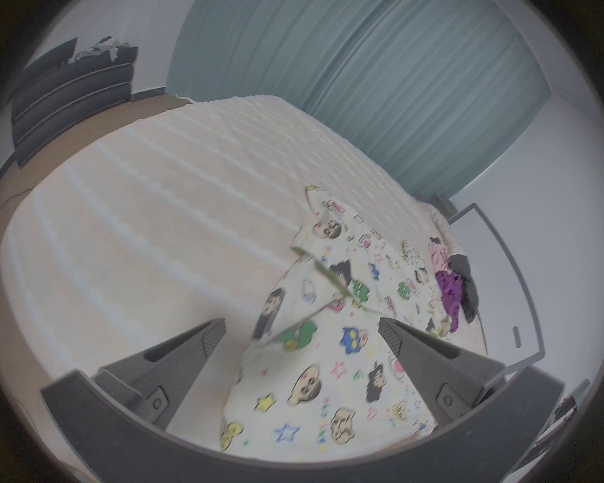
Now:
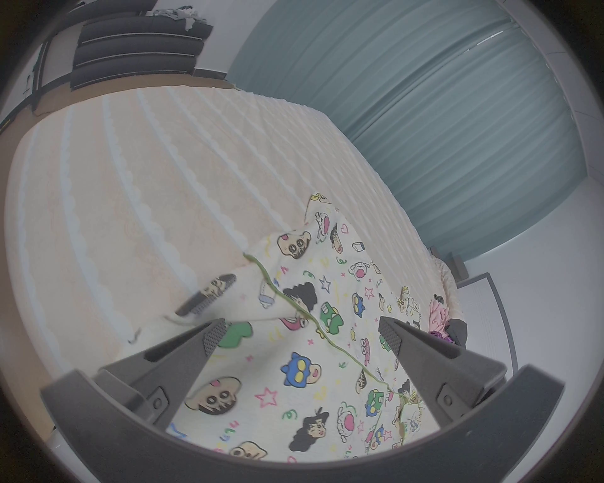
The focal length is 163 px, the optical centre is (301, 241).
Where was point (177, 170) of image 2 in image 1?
[184, 214]
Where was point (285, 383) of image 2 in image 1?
[346, 353]
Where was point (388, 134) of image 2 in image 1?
[346, 97]
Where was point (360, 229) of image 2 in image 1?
[352, 203]
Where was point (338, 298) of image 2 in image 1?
[358, 271]
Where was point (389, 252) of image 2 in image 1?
[382, 214]
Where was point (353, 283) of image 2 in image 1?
[364, 254]
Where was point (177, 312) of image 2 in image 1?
[254, 337]
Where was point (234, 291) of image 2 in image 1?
[287, 300]
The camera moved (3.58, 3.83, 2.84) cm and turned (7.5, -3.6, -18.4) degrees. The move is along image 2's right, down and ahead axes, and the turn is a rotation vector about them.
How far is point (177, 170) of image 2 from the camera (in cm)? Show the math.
In image 1: (184, 214)
Lens distortion: too large to triangulate
Depth by eye ≈ 17.6 cm
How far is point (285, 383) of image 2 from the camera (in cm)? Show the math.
In image 1: (346, 353)
Lens distortion: too large to triangulate
Depth by eye ≈ 14.3 cm
